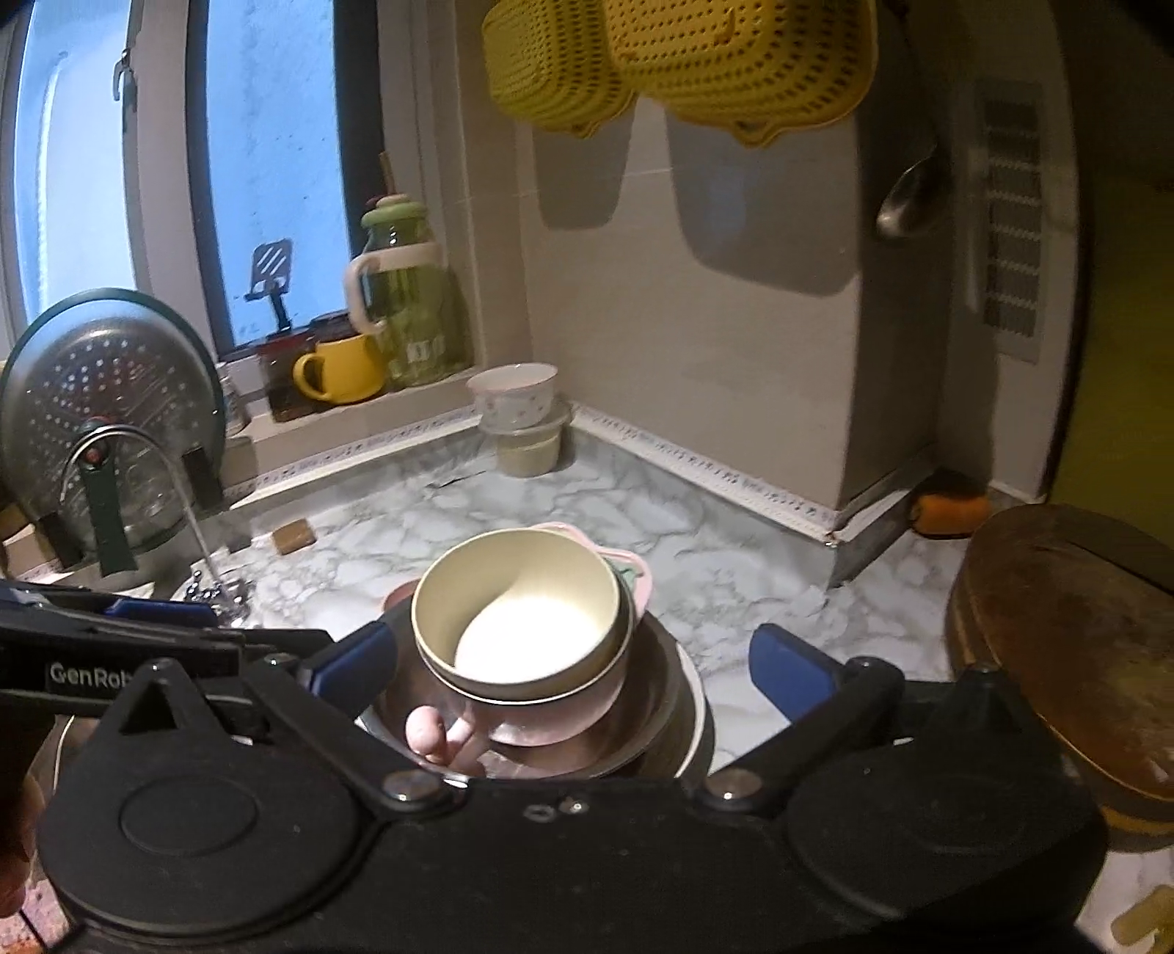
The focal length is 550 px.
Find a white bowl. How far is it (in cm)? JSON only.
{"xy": [511, 395], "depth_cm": 62.6}
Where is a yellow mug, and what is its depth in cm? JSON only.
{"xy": [352, 365], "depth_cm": 62.4}
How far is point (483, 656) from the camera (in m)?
0.31
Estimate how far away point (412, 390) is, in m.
0.68
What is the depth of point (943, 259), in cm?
41.6
